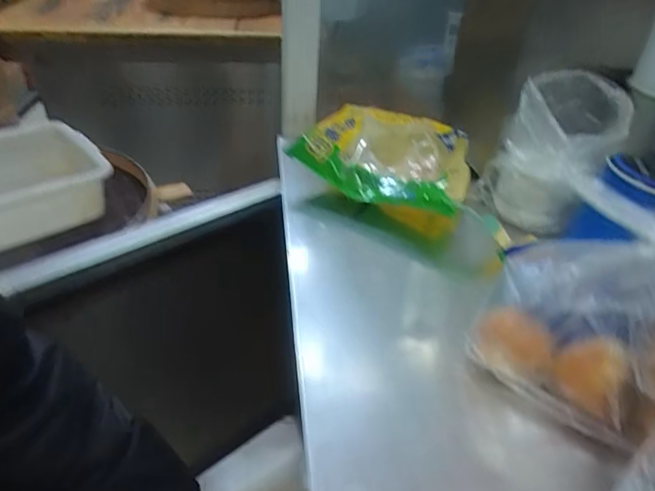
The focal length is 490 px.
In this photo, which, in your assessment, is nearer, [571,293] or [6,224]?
[571,293]

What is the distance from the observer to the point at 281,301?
0.775 m

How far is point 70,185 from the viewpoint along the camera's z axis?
0.821 m

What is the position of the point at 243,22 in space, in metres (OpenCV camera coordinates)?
(-0.240, -0.641, 1.398)

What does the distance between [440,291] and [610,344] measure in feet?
1.255

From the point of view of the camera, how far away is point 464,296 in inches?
28.23

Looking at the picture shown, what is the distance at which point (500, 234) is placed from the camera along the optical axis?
0.583m

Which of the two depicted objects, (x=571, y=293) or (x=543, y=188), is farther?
(x=543, y=188)

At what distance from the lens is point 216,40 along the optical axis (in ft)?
4.238

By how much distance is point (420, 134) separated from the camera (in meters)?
0.652

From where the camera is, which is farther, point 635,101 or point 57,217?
point 57,217

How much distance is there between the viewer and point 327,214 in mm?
641

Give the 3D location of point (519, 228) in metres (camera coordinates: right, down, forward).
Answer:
(0.239, -0.021, 0.608)

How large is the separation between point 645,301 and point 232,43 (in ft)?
4.027

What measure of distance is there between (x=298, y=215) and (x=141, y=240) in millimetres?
232

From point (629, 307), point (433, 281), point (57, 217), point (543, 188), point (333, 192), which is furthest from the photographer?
point (57, 217)

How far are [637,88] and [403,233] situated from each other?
0.312 meters

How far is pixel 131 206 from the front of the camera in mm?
924

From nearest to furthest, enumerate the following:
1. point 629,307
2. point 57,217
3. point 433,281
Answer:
point 629,307
point 433,281
point 57,217

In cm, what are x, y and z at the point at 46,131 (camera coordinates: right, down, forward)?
(-53.6, -21.8, 92.6)

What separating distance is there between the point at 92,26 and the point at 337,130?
1.132 meters

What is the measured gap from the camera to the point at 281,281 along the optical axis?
0.750 metres

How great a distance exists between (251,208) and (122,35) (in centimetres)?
80.3
